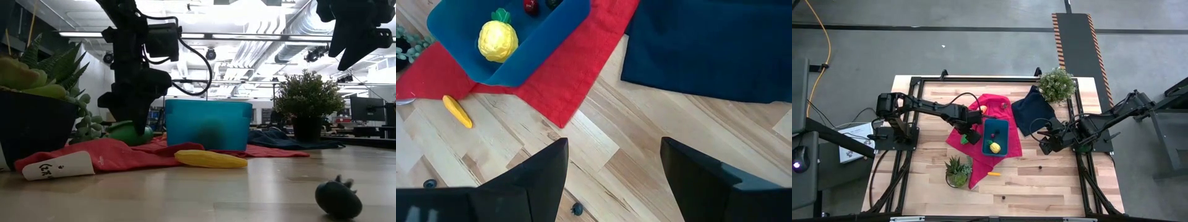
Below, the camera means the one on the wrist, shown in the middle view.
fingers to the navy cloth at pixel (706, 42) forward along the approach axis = 16.4 cm
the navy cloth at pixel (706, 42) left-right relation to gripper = right
